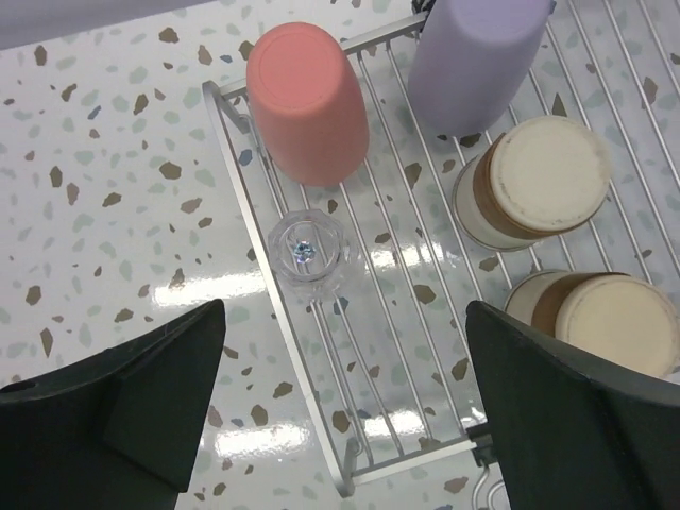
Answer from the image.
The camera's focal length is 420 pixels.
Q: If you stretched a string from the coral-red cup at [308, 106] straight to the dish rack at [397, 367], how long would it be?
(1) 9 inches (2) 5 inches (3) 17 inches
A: 1
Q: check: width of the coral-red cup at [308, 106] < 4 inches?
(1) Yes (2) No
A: 1
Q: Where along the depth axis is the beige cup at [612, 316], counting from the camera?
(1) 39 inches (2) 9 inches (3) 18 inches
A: 2
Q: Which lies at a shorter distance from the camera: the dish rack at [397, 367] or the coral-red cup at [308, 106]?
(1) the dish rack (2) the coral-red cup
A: 2
